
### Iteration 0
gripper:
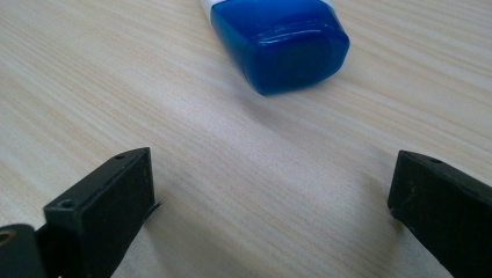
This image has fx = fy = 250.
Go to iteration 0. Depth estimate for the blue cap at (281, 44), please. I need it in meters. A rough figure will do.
about 0.10 m
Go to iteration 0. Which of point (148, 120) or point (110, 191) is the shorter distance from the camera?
point (110, 191)

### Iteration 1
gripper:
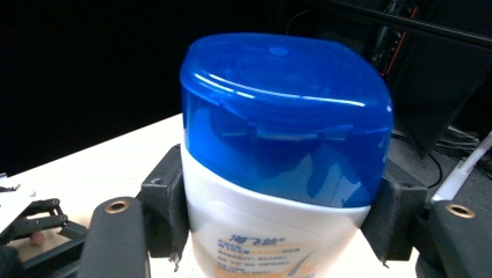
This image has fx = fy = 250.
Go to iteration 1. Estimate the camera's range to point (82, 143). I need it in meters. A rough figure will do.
about 0.77 m
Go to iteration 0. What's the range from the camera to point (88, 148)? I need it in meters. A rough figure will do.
about 0.11 m
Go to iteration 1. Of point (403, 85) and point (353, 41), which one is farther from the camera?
point (403, 85)
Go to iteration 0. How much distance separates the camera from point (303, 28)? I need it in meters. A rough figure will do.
about 0.10 m
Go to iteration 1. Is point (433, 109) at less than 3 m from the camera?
yes
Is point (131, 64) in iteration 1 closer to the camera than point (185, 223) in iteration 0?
no
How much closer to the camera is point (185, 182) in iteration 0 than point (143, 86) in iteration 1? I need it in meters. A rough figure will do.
0.73 m
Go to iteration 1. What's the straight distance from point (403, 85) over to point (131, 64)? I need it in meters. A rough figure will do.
about 1.56 m
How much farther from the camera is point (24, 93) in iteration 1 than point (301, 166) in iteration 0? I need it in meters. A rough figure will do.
0.51 m
